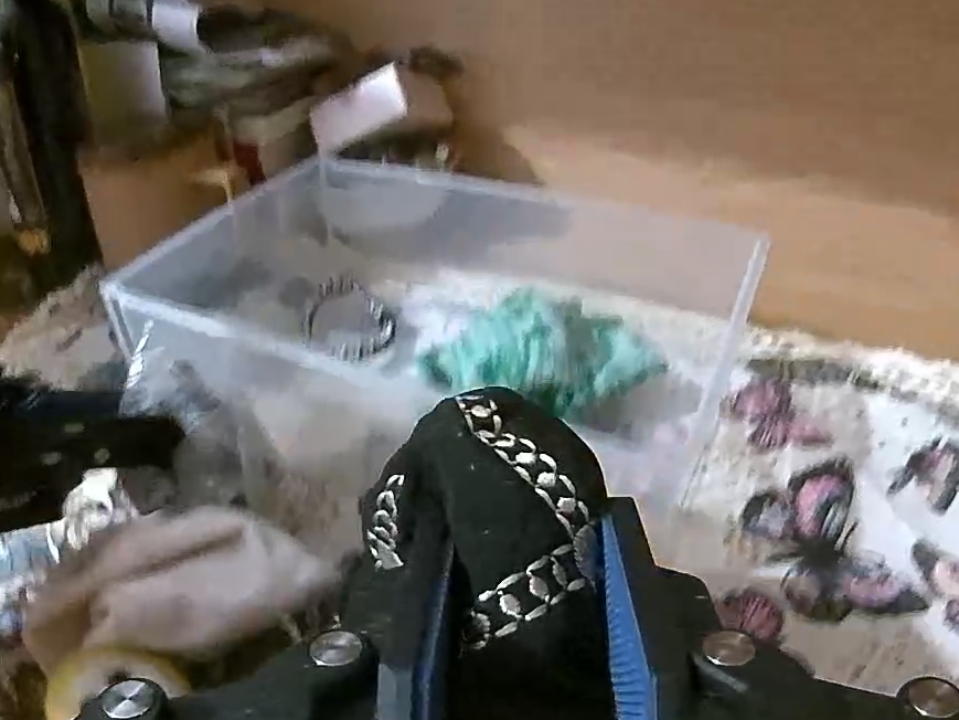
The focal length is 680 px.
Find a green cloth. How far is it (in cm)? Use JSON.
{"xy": [563, 357], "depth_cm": 27.9}
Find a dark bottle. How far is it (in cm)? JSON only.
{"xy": [30, 78], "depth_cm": 30.3}
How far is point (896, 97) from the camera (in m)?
0.351
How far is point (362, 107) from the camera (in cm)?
40.0
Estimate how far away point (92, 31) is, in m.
0.364
